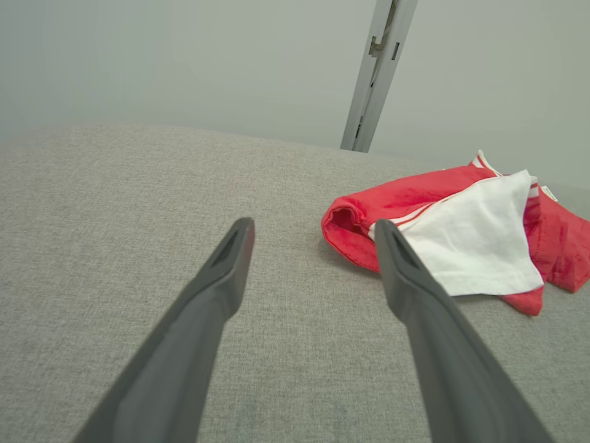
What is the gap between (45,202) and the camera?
25.2 cm

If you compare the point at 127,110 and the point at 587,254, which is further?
the point at 127,110

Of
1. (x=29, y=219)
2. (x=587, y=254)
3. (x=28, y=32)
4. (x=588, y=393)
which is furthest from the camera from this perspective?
(x=28, y=32)

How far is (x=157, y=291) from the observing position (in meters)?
0.202

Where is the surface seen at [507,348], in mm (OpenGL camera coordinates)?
(151, -91, -205)

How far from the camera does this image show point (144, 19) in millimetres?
562

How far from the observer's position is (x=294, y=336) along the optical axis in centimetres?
19.2

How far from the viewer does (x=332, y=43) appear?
23.74 inches

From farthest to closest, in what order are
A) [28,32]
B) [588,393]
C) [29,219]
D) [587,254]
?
1. [28,32]
2. [587,254]
3. [29,219]
4. [588,393]

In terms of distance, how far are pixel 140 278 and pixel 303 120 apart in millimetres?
582

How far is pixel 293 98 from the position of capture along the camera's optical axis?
66.9cm

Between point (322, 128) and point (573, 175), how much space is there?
2.551 ft

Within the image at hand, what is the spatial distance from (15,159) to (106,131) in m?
0.104

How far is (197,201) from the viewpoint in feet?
0.911

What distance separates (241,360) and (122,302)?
0.280 feet

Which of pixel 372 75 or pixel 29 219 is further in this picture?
pixel 372 75

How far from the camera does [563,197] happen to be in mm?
431

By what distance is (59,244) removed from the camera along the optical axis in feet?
0.720

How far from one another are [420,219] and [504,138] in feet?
2.377

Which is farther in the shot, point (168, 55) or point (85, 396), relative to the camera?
point (168, 55)

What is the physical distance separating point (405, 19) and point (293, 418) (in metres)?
0.706

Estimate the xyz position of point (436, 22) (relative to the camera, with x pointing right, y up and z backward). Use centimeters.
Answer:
(29.4, 41.4, -58.3)

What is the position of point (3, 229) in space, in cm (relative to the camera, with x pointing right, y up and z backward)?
(-22.2, -0.6, -22.5)
